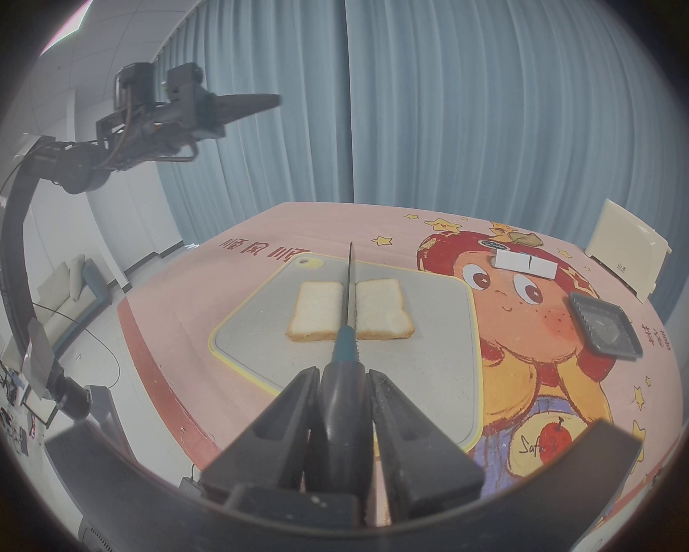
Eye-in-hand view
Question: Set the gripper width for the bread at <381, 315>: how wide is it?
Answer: 4.6 centimeters.

